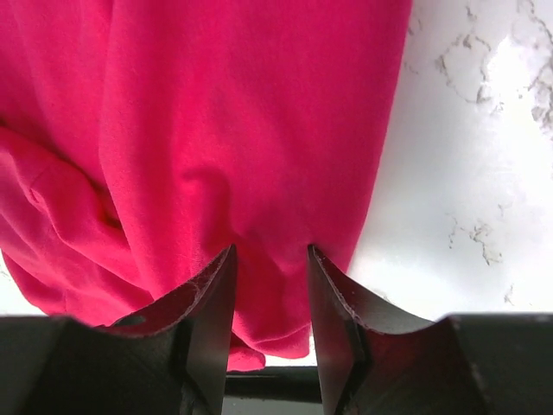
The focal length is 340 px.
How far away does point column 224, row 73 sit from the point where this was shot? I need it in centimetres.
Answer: Close to 12.6 cm.
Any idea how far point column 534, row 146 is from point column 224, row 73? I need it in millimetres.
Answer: Somewhere around 108 mm.
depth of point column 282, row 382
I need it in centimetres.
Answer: 24.4 cm from the camera.
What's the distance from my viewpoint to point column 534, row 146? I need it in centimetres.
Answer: Close to 10.5 cm.
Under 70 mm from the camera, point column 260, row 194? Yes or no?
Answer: no
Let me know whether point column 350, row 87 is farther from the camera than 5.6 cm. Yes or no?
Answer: yes
